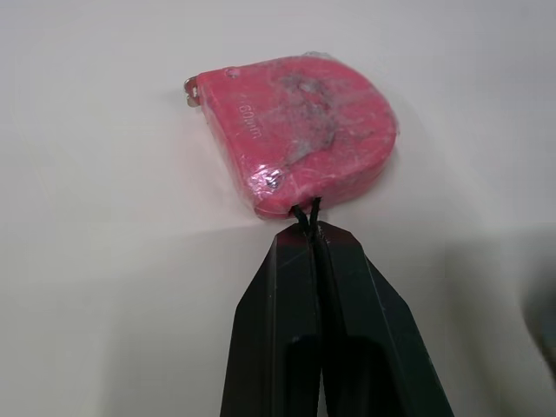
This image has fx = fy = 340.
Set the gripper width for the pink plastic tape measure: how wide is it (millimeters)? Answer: 55
